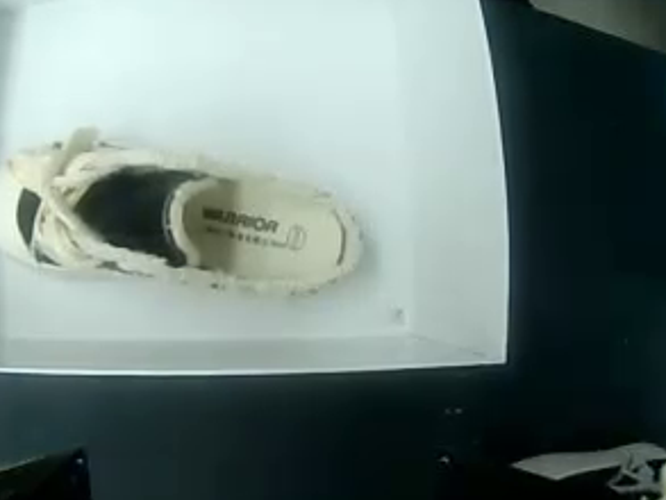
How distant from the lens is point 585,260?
387 mm

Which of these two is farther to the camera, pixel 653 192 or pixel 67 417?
pixel 653 192

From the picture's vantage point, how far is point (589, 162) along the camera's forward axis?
397 mm

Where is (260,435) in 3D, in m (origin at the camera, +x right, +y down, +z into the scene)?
(-0.051, 0.135, 0.329)

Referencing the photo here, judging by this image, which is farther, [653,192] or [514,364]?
[653,192]

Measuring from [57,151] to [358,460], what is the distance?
0.990 ft

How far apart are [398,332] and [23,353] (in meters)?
0.258

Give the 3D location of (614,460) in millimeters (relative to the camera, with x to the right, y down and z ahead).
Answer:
(258, 176, 343)

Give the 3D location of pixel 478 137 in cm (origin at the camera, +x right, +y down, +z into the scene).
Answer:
(7.9, -6.1, 24.5)

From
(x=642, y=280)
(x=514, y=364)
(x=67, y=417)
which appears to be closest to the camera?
(x=67, y=417)

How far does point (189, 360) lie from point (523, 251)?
27.7cm

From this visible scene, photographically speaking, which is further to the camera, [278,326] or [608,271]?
[608,271]

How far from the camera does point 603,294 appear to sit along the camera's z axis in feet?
1.274

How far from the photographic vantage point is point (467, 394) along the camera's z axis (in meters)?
0.358

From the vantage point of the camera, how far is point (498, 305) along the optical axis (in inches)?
8.86

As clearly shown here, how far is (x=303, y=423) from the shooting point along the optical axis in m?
0.335

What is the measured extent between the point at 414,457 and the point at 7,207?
34.7cm

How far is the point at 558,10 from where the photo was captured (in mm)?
1299

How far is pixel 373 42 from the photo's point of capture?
1.210 feet

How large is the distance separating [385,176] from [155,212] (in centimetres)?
17.5

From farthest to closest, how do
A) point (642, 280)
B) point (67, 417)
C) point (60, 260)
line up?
point (642, 280) → point (67, 417) → point (60, 260)

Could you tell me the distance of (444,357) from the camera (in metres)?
0.238
